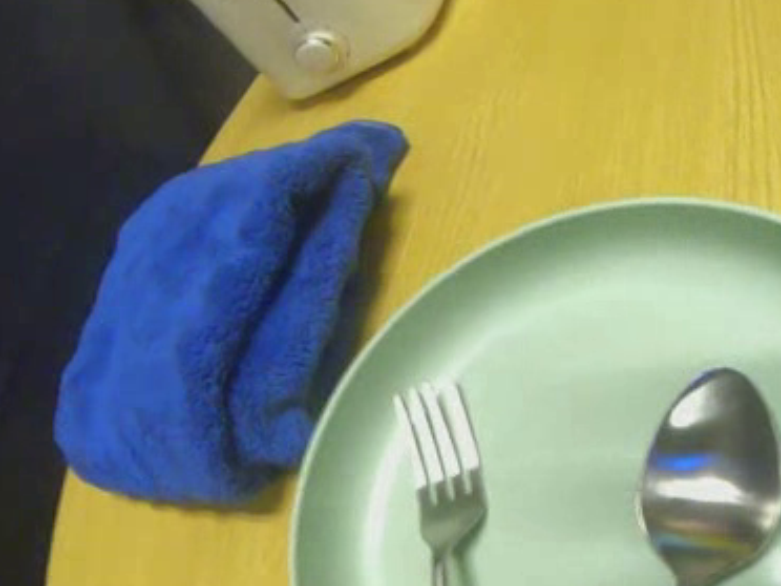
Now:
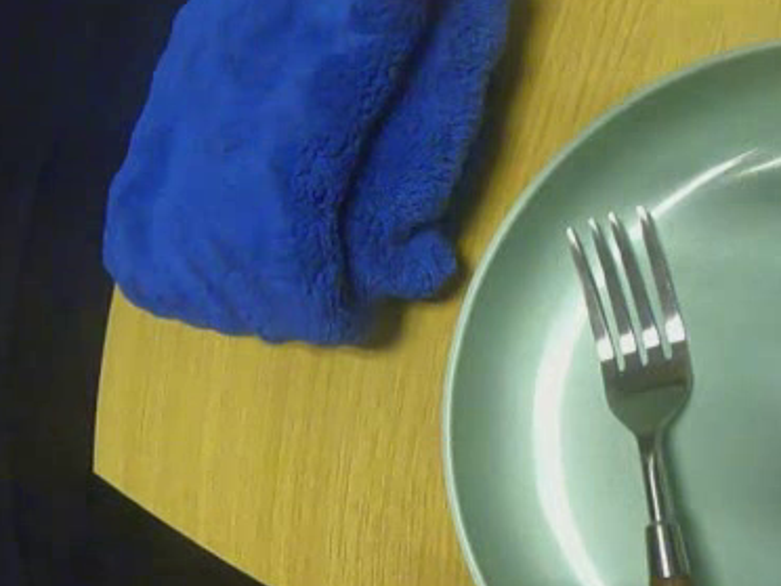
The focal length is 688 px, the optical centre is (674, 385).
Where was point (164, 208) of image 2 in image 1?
[104, 385]
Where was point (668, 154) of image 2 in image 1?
[467, 321]
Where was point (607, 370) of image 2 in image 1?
[421, 498]
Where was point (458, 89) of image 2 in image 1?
[314, 290]
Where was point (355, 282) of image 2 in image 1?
[237, 445]
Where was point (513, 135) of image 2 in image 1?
[367, 331]
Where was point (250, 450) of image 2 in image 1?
out of view
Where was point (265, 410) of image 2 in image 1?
[181, 565]
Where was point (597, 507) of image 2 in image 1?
out of view
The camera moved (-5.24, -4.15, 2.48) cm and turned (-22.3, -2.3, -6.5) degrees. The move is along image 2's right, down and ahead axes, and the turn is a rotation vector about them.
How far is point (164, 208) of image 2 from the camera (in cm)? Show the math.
Same point in image 1: (104, 385)
Lens distortion: too large to triangulate
Depth by eye: about 18.4 cm
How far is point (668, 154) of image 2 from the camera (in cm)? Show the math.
Same point in image 1: (467, 321)
Lens distortion: too large to triangulate
Depth by eye: about 17.3 cm
